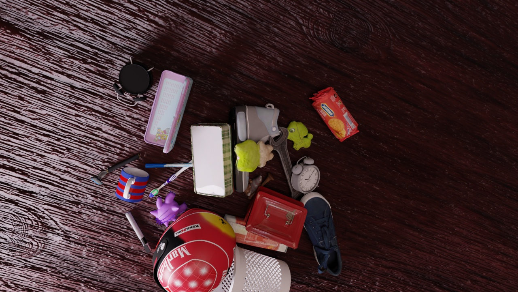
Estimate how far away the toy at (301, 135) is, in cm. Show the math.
Edge pixels: (298, 121), (298, 150)
Real span ≈ 8.5 cm
Span in pixels = 150 − 121 = 29 px
Focal length ≈ 370 px
Distance = focal length × real span / span in pixels = 370 × 8.5 / 29 = 108.4 cm
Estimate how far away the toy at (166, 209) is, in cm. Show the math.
Edge pixels: (160, 224), (183, 203)
Real span ≈ 9.2 cm
Span in pixels = √((183 − 160)² + (224 − 203)²) = 31 px
Distance = focal length × real span / span in pixels = 370 × 9.2 / 31 = 109.8 cm
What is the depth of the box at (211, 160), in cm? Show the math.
Edge pixels: (210, 123), (214, 196)
Real span ≈ 20.6 cm
Span in pixels = √((214 − 210)² + (196 − 123)²) = 73 px
Distance = focal length × real span / span in pixels = 370 × 20.6 / 73 = 104.4 cm
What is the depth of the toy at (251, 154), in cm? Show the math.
Edge pixels: (236, 156), (273, 156)
Real span ≈ 10.2 cm
Span in pixels = 273 − 236 = 37 px
Distance = focal length × real span / span in pixels = 370 × 10.2 / 37 = 102.0 cm
